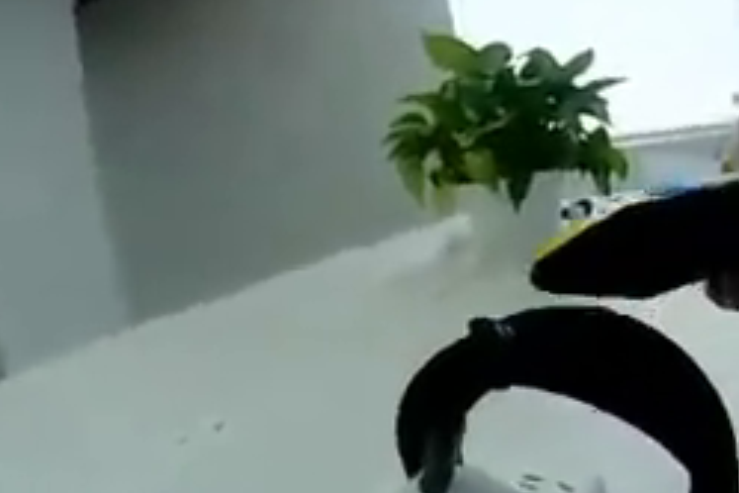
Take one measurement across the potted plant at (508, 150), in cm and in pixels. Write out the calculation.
Physical span ≈ 39.8 cm
Edges: (386, 135), (625, 166)
Span in the image = √((625 - 386)² + (166 - 135)²) = 241 px
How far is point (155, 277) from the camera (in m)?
3.667
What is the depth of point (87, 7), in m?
3.460
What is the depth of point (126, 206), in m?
3.650
